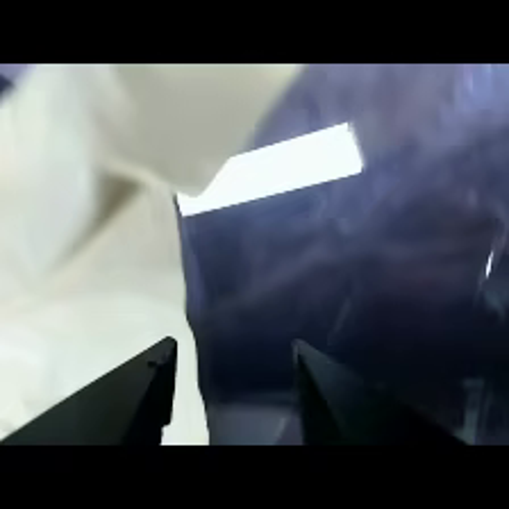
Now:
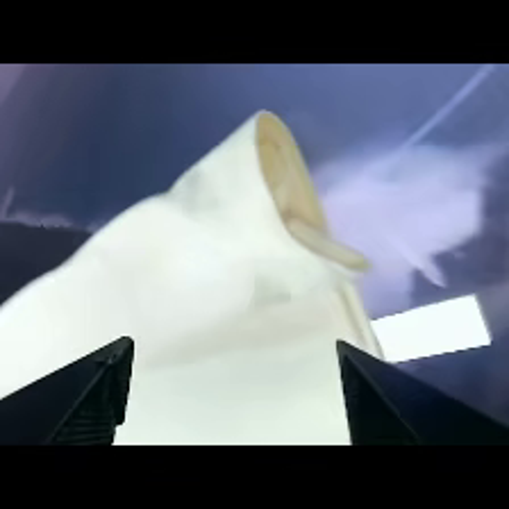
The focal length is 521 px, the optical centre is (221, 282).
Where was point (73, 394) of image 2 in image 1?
on the gripper
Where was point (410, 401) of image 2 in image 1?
on the gripper
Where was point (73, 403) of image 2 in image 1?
on the gripper
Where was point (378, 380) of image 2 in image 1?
on the gripper
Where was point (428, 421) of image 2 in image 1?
on the gripper
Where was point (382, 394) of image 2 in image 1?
on the gripper
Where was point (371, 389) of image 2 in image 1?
on the gripper
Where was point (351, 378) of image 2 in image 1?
on the gripper
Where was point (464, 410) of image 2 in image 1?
on the gripper
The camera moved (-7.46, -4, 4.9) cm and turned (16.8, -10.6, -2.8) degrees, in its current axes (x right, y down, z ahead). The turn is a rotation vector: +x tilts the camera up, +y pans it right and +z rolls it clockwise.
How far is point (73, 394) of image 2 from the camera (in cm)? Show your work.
Match in image 1: it moves with the camera, so can't triangulate
Depth ~ 12.3 cm
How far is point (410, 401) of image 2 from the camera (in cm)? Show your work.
Match in image 1: it moves with the camera, so can't triangulate
Depth ~ 11.8 cm
